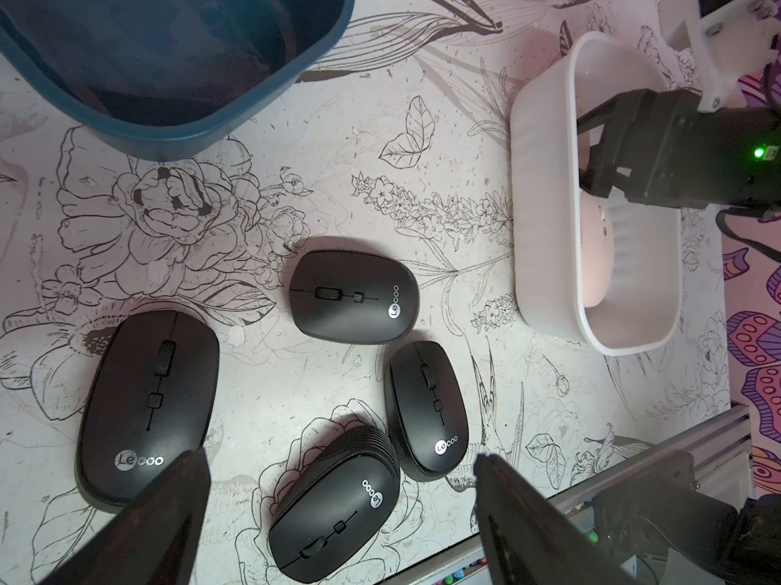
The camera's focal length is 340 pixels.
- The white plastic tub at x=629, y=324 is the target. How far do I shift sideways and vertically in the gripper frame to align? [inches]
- right by 10.9 inches, then down by 3.6 inches
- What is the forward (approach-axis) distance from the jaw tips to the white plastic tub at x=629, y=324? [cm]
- around 21.0 centimeters
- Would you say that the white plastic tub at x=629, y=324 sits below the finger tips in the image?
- no
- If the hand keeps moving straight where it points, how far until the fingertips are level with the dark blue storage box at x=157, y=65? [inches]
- around 6.5 inches
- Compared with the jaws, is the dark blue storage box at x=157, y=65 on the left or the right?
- left
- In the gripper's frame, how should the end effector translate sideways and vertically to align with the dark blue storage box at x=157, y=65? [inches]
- left by 4.2 inches, then up by 4.2 inches
